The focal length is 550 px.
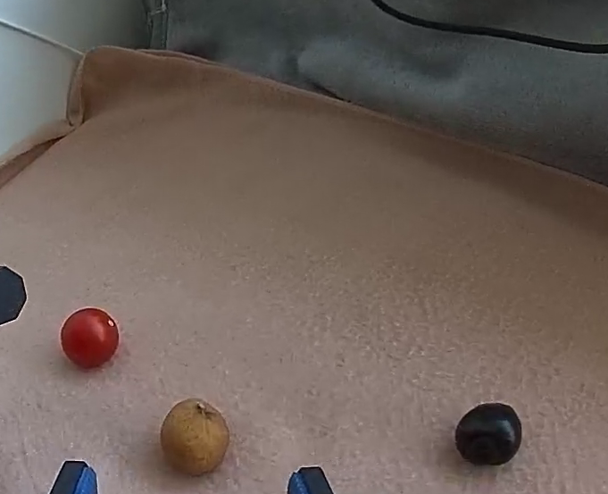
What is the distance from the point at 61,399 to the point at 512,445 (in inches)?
7.05

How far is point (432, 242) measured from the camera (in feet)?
0.862

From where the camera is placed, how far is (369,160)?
1.017ft

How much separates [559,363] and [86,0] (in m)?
0.372

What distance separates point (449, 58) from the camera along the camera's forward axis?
282 mm

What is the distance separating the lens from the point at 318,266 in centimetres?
25.6

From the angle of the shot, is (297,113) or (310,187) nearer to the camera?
(310,187)

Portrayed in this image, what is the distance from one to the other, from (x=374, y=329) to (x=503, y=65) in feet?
0.499

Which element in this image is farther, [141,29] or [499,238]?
[141,29]

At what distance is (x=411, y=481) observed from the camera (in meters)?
0.180

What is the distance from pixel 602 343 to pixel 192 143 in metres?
0.257

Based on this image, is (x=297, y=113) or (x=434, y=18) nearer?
(x=434, y=18)

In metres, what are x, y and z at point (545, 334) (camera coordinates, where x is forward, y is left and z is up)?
(0.221, -0.106, -0.033)

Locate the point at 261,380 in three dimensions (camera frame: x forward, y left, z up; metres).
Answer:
(0.214, 0.016, -0.052)

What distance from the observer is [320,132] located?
1.088 feet

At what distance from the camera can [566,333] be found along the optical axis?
0.221 meters

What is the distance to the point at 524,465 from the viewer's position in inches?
7.09

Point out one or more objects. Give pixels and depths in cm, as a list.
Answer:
- small brown fruit (194, 437): 17.8 cm
- dark round fruit (488, 435): 17.5 cm
